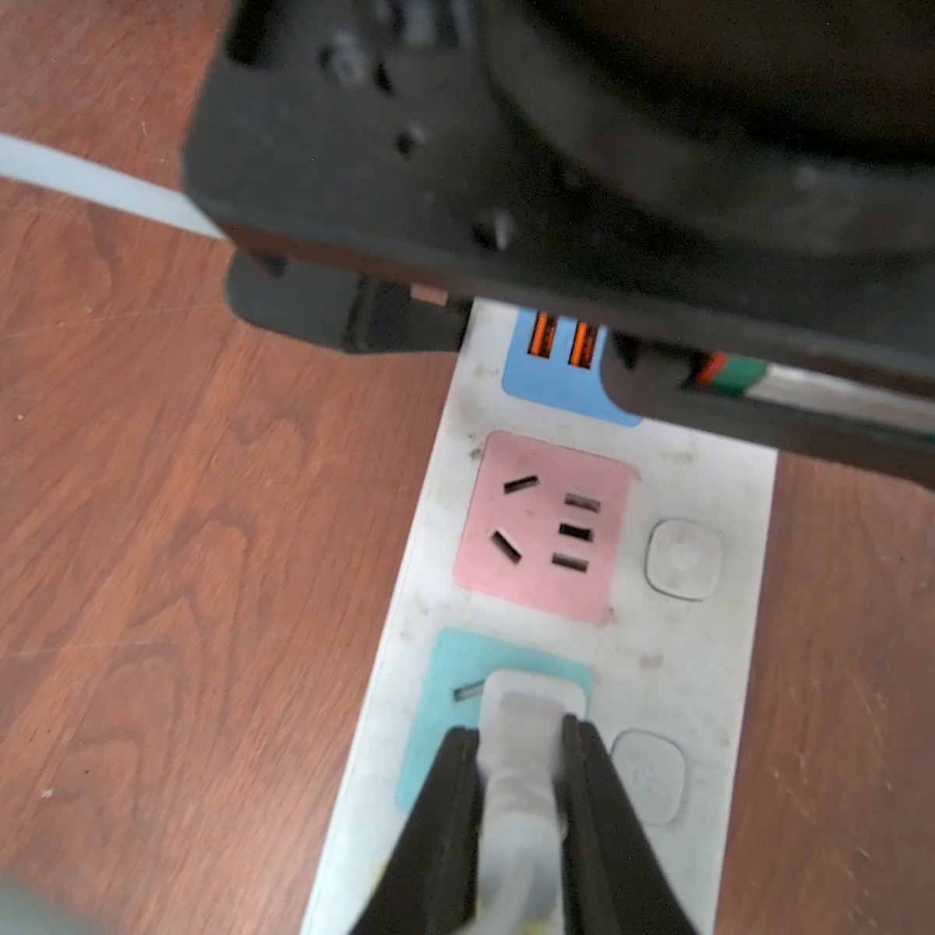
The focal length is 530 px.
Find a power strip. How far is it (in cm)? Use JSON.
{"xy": [660, 660], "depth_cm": 11.2}
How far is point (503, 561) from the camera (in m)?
0.117
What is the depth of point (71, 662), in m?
0.143
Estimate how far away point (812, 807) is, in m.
0.132
